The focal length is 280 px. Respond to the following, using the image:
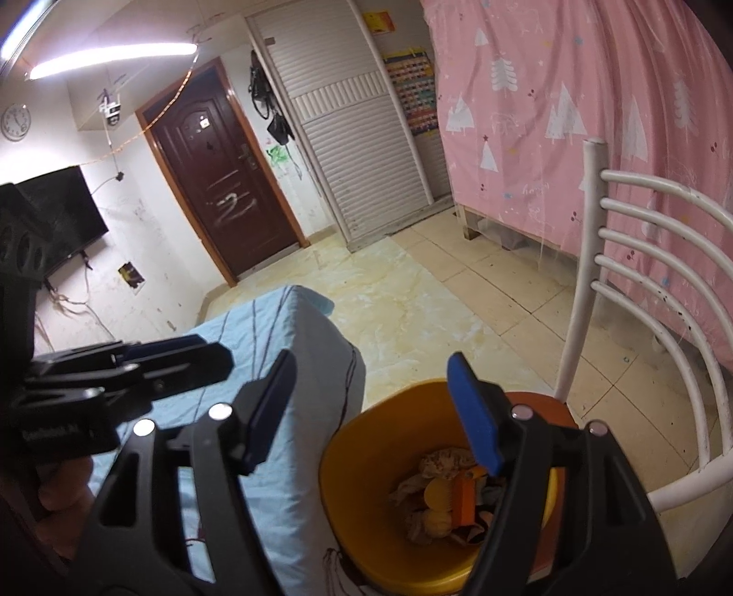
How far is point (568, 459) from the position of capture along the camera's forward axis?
54 millimetres

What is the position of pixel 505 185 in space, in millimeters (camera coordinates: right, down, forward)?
(622, -479, 1139)

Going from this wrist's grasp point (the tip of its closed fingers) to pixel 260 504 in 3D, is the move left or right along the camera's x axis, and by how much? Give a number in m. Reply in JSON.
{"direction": "left", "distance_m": 0.077}

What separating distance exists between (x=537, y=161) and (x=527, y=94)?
0.292 metres

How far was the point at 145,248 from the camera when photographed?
1728 millimetres

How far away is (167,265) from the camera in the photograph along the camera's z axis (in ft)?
6.560

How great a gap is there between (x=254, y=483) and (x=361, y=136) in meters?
2.008

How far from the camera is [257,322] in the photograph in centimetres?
32.7

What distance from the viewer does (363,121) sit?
5.619 feet

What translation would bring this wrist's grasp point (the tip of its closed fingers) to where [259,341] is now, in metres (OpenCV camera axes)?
(-0.125, 0.022, 0.161)

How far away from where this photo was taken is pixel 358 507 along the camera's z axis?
0.899ft

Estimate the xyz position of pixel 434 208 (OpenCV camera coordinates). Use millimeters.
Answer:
(508, -644, 2169)

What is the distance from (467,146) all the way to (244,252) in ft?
7.128

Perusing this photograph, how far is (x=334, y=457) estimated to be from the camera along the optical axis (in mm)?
273

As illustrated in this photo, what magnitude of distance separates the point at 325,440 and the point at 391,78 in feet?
7.167

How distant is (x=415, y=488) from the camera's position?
0.353 metres

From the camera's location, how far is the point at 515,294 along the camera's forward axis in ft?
3.972

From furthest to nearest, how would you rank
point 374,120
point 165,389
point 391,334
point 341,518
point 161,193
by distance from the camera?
point 161,193 → point 374,120 → point 391,334 → point 341,518 → point 165,389

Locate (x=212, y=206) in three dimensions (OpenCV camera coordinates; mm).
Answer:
(-1466, -764, 2226)

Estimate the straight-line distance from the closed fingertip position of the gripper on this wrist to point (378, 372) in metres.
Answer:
1.083

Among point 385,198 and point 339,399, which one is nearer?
point 339,399

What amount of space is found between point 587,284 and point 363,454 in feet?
1.182

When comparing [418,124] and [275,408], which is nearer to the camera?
[275,408]

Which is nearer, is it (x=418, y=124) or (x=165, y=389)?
(x=165, y=389)

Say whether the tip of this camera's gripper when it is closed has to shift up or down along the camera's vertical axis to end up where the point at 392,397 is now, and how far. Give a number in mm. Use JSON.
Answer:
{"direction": "down", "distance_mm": 88}

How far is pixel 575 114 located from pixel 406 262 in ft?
4.283

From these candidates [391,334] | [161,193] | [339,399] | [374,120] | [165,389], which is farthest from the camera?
[161,193]
